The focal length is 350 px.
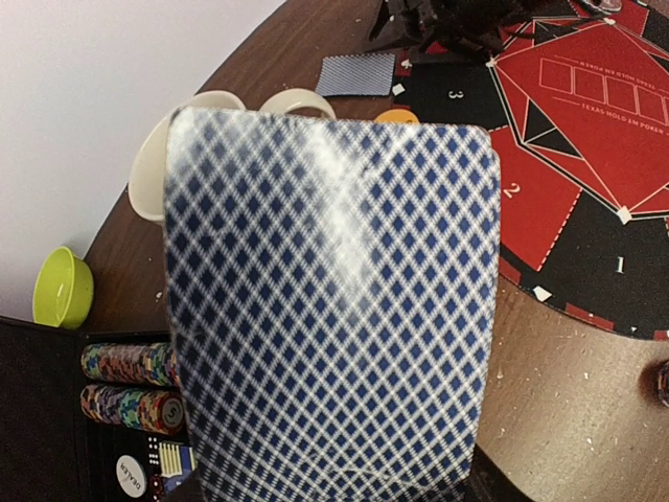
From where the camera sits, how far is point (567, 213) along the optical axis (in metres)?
0.244

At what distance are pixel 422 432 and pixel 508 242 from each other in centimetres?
22.7

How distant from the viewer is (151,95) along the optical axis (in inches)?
15.08

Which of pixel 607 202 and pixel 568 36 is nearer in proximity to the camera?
pixel 607 202

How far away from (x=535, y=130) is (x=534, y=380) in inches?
8.46

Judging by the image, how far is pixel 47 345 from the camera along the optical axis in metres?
0.280

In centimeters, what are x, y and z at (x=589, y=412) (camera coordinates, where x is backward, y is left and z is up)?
(-19.9, -18.0, -11.1)

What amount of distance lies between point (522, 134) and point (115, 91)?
462 millimetres

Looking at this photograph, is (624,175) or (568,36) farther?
(568,36)

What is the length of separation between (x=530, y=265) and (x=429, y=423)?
223 mm

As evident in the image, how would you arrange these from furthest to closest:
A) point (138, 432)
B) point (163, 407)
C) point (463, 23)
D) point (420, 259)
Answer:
point (138, 432) → point (163, 407) → point (463, 23) → point (420, 259)

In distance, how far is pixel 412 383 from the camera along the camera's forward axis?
0.197 ft

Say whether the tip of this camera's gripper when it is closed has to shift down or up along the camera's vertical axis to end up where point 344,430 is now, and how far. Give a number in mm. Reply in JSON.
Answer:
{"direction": "up", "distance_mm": 21}

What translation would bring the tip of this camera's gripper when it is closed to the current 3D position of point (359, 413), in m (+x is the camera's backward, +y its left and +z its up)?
(0.034, -0.002, 0.025)

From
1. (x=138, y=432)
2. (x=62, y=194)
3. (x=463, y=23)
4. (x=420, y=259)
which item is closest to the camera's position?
(x=420, y=259)

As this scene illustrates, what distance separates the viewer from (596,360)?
0.209 meters

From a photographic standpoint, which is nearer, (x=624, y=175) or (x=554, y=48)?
(x=624, y=175)

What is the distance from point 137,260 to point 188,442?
0.217 meters

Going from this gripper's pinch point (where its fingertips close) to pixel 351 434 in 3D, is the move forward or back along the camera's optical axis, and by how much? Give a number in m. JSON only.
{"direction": "back", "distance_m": 0.034}

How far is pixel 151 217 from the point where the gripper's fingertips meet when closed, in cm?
16.2

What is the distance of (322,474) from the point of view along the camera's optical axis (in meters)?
0.060

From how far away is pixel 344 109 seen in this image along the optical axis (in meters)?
0.340

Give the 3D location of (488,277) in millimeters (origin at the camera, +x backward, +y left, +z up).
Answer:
(-61, -26, -3)

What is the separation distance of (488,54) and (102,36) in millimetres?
427

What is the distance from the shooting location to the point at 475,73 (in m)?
0.308

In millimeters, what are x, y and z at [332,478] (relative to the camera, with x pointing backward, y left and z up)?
(-61, 2, -43)

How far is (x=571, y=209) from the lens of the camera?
0.245m
